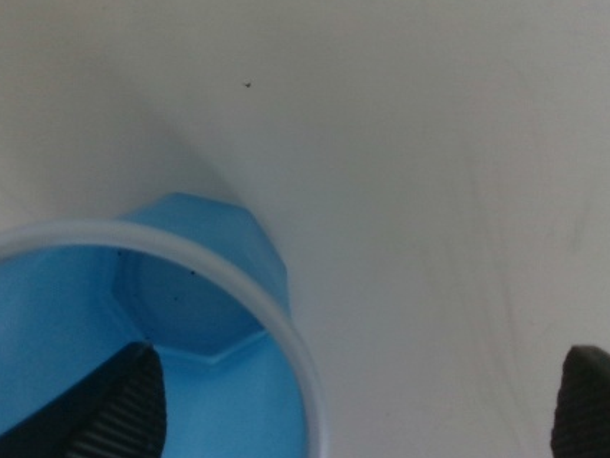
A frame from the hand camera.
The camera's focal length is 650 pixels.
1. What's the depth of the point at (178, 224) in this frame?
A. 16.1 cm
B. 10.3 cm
A
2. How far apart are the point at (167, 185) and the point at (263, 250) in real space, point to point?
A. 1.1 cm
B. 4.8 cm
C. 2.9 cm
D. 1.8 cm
C
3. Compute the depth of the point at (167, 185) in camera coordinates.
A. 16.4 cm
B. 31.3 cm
A
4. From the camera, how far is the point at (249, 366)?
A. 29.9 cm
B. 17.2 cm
B
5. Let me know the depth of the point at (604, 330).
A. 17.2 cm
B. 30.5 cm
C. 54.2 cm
A
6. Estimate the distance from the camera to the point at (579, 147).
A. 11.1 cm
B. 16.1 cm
B
